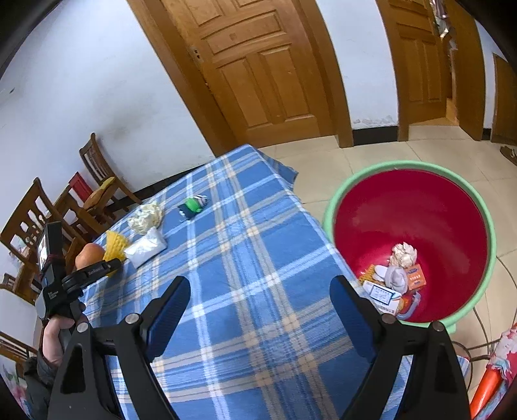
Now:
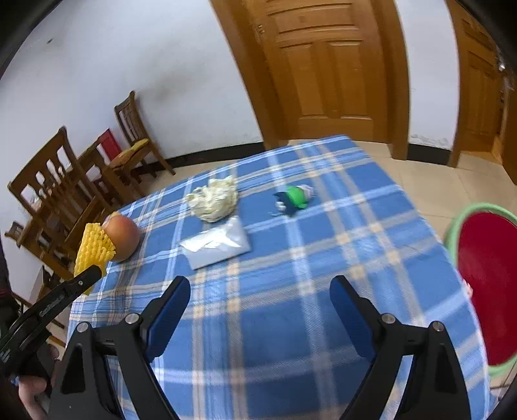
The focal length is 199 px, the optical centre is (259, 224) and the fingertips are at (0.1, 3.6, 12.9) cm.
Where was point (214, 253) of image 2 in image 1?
[144, 253]
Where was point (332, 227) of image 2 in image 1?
[215, 220]
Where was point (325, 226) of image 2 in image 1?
[211, 220]
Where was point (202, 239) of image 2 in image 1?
[135, 245]
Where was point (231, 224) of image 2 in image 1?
[150, 232]
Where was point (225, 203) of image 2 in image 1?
[152, 219]
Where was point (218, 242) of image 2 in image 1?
[144, 245]
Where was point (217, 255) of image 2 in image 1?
[146, 254]
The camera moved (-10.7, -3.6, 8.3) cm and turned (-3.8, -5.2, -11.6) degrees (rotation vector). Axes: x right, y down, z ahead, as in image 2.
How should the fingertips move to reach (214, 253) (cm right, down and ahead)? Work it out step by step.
Same point in image 1: (144, 253)
Lens distortion: too large to triangulate
Estimated depth ≈ 19.4 cm
Right of the camera = (x − centre x) × depth ÷ focal length = (214 − 259) × 19.4 ÷ 199 = -4.4 cm
Down from the camera = (y − centre y) × depth ÷ focal length = (253 − 224) × 19.4 ÷ 199 = 2.8 cm
From the fingertips = (right, down, depth) − fingertips = (-4.4, 2.8, 19.4) − (0.1, 3.6, 12.9) = (-4.5, -0.8, 6.5) cm
If I closed now, would that point be between the fingertips? no
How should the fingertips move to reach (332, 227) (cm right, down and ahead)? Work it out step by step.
Same point in image 1: (215, 220)
Lens distortion: small
Without the rotation = (215, 220) rotated by (3.8, 5.2, 11.6) degrees = (236, 200)
Disparity in x = 236 − 332 = -96 px
Pixels from centre = 236 − 259 = -23 px
Depth = (focal length × move right − pixels from centre × move ahead) ÷ disparity = (199 × (-10.7) − (-23) × 8.3) ÷ (-96) = (-2129.3 − (-190.9)) ÷ (-96) = -1938.4 ÷ (-96) = 20.2 cm
Right of the camera ≈ 7.9 cm
Down from the camera ≈ 0.3 cm
From the fingertips = (right, down, depth) − fingertips = (7.9, 0.3, 20.2) − (0.1, 3.6, 12.9) = (7.8, -3.3, 7.3) cm
If I closed now, would that point be between the fingertips? no
